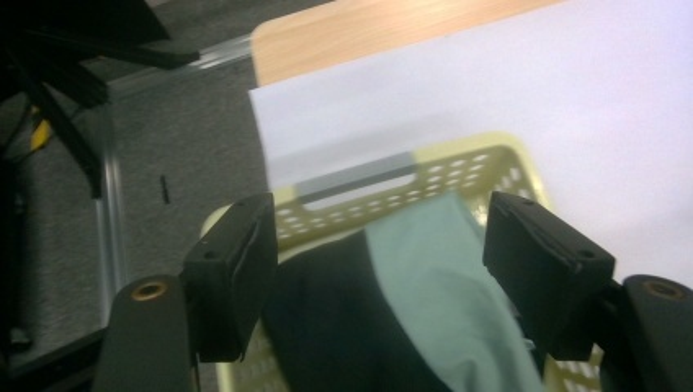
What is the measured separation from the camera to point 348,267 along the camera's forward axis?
21.6cm

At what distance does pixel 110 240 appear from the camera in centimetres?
106.0

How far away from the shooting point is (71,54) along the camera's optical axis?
3.597 feet

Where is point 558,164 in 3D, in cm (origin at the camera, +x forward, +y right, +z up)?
(29.4, 17.6, 2.7)

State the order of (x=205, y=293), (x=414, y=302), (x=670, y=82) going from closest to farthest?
(x=205, y=293) < (x=414, y=302) < (x=670, y=82)

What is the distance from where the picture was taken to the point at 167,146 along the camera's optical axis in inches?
44.48

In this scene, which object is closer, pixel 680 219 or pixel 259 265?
pixel 259 265

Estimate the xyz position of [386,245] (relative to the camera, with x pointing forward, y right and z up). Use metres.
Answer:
(0.215, 0.024, -0.030)

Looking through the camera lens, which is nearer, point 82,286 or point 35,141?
point 82,286

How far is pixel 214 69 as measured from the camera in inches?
46.89

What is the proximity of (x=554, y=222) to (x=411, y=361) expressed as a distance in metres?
0.143

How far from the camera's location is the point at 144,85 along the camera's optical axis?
1206 mm

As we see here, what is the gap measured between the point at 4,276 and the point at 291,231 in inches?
48.06

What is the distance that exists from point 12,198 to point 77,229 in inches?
9.90

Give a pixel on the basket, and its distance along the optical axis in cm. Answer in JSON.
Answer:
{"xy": [481, 159], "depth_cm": 23.3}

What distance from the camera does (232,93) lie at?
1.154 m

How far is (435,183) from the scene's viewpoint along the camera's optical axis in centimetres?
25.4

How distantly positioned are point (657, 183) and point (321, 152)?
0.276 meters
